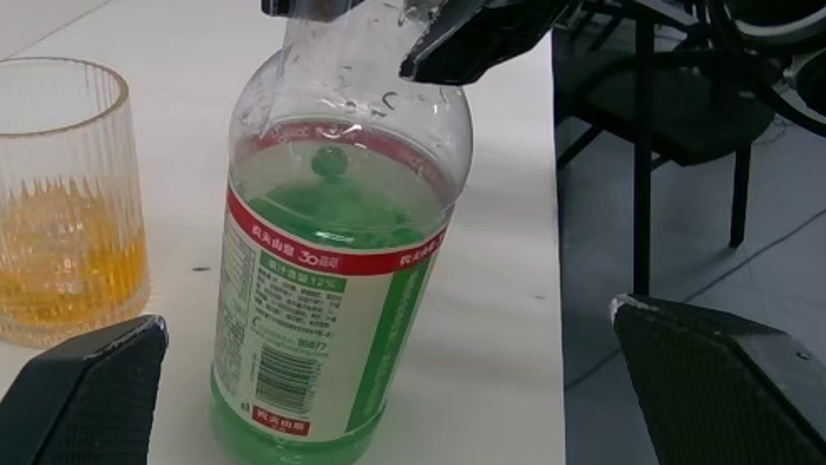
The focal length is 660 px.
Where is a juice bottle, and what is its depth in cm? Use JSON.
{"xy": [350, 158], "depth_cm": 16.0}
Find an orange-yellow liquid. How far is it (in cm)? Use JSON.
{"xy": [64, 291], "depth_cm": 24.6}
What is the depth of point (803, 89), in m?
0.285
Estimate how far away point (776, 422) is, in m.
0.066
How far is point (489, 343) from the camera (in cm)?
28.1
